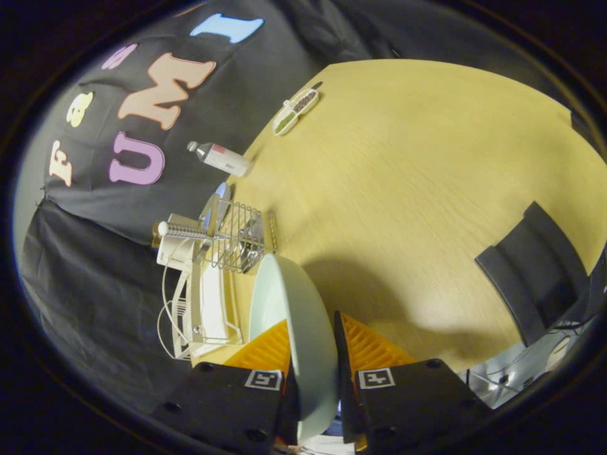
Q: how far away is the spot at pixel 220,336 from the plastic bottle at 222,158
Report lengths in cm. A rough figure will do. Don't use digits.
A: forty-eight centimetres
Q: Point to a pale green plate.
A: 298,322
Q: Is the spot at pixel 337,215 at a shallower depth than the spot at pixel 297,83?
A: yes
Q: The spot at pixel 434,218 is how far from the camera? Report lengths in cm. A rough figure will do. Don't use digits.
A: fourteen centimetres
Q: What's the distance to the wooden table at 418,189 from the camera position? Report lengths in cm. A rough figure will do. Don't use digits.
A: sixteen centimetres
